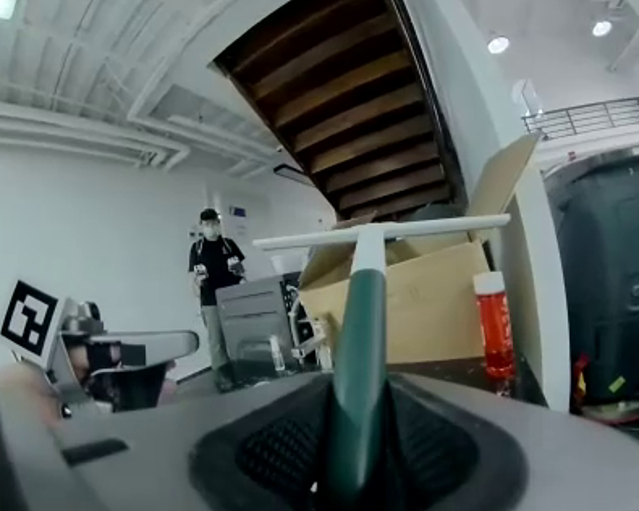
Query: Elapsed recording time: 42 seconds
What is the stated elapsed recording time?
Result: 42 seconds
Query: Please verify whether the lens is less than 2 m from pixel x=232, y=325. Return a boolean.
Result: true
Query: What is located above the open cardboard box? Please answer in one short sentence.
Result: The underside of a wooden staircase is above the open cardboard box.
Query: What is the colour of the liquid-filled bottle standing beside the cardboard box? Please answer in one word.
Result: Red
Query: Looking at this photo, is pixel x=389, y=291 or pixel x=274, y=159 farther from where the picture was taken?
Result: pixel x=274, y=159
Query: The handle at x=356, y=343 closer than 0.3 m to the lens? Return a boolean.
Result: true
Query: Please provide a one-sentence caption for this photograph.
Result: A gripper holds a T-shaped tool upright in a white-walled indoor space while a masked person stands in the background.
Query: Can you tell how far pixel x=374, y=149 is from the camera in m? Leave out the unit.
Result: 2.00
